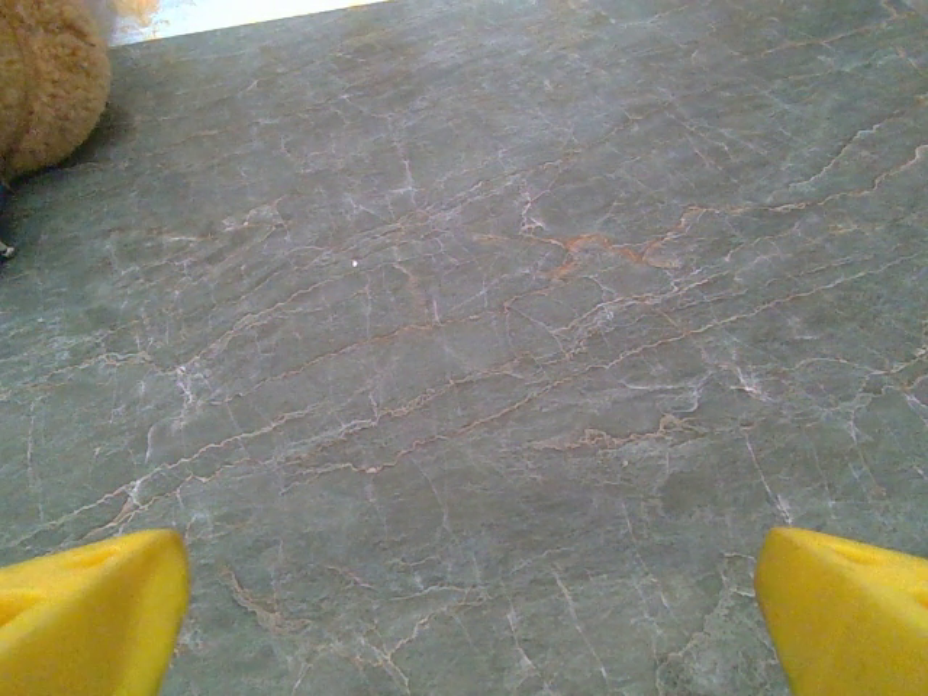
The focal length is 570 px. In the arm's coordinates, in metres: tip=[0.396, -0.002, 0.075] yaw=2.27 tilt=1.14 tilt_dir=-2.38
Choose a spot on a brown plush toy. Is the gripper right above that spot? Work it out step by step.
Brown plush toy: at (52, 44)
Where the gripper would land: (503, 636)
Offset right in the picture: about -0.195 m
Offset up in the picture: about 0.240 m
Picture right, in the arm's axes = (cos(yaw), sin(yaw)) = (cos(2.27), sin(2.27)) = (-0.644, 0.765)
Picture up, in the arm's axes = (-sin(yaw), cos(yaw)) = (-0.765, -0.644)
Move = offset right * picture right + offset up * picture up = -0.195 * (-0.644, 0.765) + 0.240 * (-0.765, -0.644) = (-0.058, -0.304) m
New position = tip + move = (0.396, -0.002) + (-0.058, -0.304) = (0.338, -0.306) m
Distance to move = sqrt((-0.058)^2 + (-0.304)^2) = 0.309 m
Lined up (within 0.02 m)? 0.309 >= 0.02, so no
